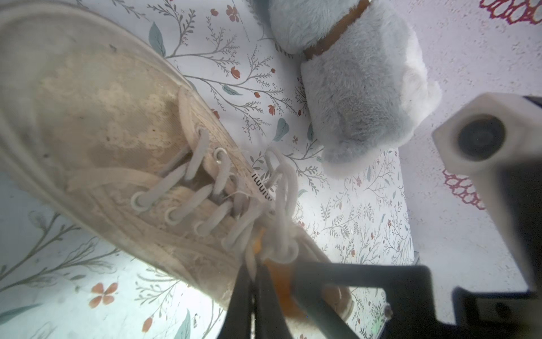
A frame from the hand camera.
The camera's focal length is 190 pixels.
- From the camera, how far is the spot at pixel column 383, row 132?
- 18.5 cm
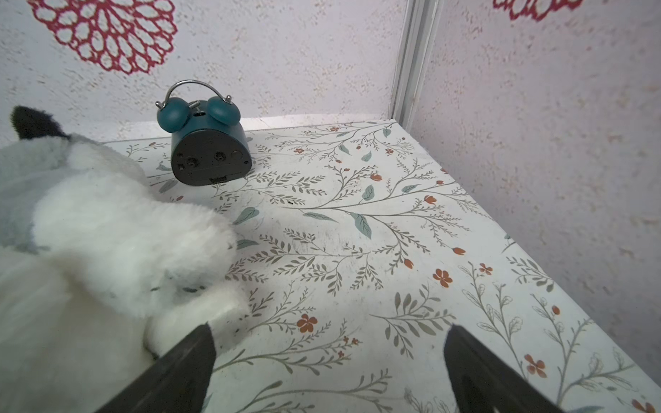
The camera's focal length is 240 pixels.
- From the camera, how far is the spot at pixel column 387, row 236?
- 25.3 cm
